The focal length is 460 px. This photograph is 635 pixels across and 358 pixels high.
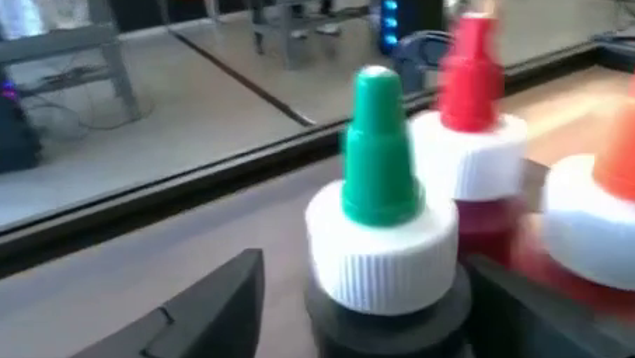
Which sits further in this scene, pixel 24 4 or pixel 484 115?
pixel 24 4

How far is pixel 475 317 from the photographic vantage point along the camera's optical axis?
0.093m

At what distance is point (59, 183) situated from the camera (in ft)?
7.242

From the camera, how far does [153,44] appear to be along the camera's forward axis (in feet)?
13.990

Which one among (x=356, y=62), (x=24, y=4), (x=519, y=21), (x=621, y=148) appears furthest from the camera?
(x=519, y=21)

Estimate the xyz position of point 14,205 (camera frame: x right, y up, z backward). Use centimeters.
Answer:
(-137.2, -12.2, -207.2)

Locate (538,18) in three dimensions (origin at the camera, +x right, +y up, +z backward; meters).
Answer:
(1.813, 1.304, -3.693)

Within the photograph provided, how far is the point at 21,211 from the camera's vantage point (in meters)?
2.029

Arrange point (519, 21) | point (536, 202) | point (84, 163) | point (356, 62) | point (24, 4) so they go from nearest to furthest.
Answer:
point (536, 202)
point (84, 163)
point (24, 4)
point (356, 62)
point (519, 21)

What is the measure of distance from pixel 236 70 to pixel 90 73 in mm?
1017

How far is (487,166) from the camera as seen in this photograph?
11.1 cm

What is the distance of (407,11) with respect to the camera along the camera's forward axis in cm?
317.6

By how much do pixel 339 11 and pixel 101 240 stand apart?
137.02 inches

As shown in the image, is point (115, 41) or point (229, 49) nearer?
point (115, 41)

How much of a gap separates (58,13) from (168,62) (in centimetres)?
119.2

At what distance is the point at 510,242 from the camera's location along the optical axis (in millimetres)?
115

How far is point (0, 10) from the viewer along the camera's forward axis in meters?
2.567

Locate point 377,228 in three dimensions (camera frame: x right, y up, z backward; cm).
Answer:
(1.1, -0.9, -8.0)

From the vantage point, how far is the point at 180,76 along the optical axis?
134.91 inches

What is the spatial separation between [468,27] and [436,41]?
0.964 ft

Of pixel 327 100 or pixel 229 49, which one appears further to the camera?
pixel 229 49

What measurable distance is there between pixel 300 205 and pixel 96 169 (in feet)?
7.581

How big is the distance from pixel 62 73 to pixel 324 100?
1547mm
